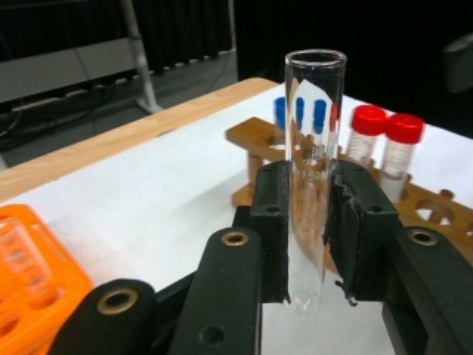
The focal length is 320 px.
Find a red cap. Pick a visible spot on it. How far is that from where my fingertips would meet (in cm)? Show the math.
Where the fingertips would meet: pixel (306, 199), depth ≈ 11.4 cm
Red cap: pixel (370, 119), depth ≈ 18.6 cm
Ahead = object depth − fingertip depth = 18.6 − 11.4 = 7.2 cm
Right of the fingertips ≈ 4.3 cm
Down from the fingertips ≈ -4.2 cm
Distance = √(ahead² + right² + down²) = √(7.2² + 4.3² + (-4.2)²) = 9.4 cm
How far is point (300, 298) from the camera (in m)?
0.105
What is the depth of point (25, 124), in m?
1.651
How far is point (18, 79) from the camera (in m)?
1.344
